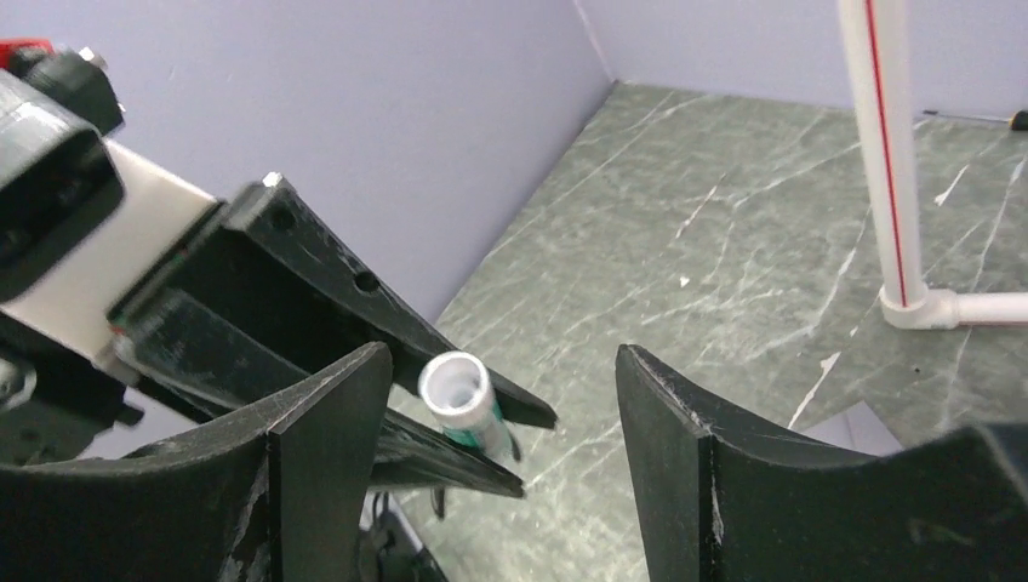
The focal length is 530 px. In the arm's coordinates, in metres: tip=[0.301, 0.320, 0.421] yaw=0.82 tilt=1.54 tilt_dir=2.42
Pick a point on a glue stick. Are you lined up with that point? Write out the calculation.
Glue stick: at (455, 387)
Going straight down, the gripper lands at: (802, 572)
Error right in the picture ≈ -0.019 m
Error up in the picture ≈ -0.004 m
Picture right, in the arm's axes = (cos(yaw), sin(yaw)) = (cos(0.82), sin(0.82)) = (0.682, 0.731)
Picture up, in the arm's axes = (-sin(yaw), cos(yaw)) = (-0.731, 0.682)
Move = error right * picture right + error up * picture up = -0.019 * (0.682, 0.731) + (-0.004) * (-0.731, 0.682) = (-0.010, -0.017) m
Target = tip + move = (0.301, 0.320) + (-0.010, -0.017) = (0.291, 0.303) m
Distance to move = sqrt((-0.010)^2 + (-0.017)^2) = 0.01972 m
Lined up (within 0.02 m)? 0.01972 < 0.02, so yes
